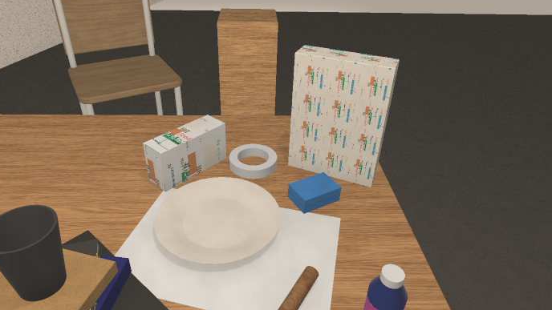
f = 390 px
The camera is separated from the block @ 314,192 by 808 mm.
Measured from the camera, the farther of the spot at pixel 394,183 and the box @ 185,151 is the spot at pixel 394,183.
The depth at the bottle @ 383,305 is 530 mm.
The depth of the spot at pixel 151,38 exceeds that of the spot at pixel 349,201 by 1086 mm.
